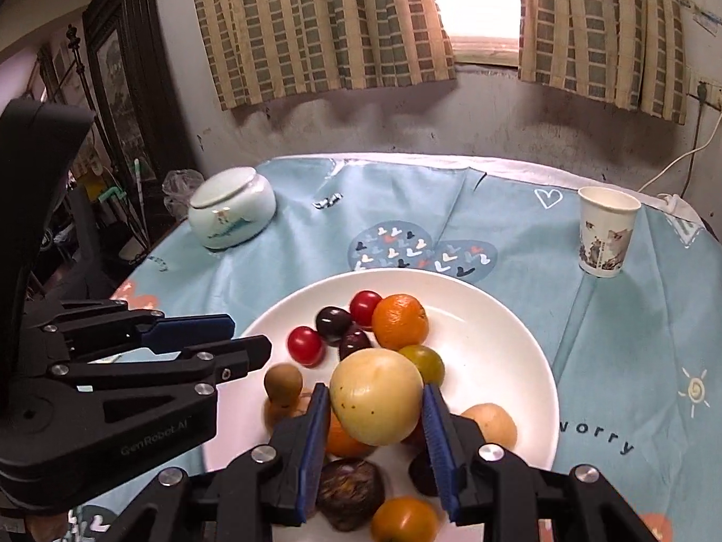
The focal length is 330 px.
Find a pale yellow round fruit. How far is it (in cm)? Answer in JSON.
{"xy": [375, 388], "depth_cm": 10.8}
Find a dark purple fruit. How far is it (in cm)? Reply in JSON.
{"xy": [334, 321], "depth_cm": 25.8}
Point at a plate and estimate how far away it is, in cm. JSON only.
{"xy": [493, 359], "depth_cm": 23.9}
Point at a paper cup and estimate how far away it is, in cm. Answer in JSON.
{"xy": [607, 211], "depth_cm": 23.9}
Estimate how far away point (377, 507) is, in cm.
16.7
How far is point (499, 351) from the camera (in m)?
0.24
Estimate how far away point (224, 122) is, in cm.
113.1
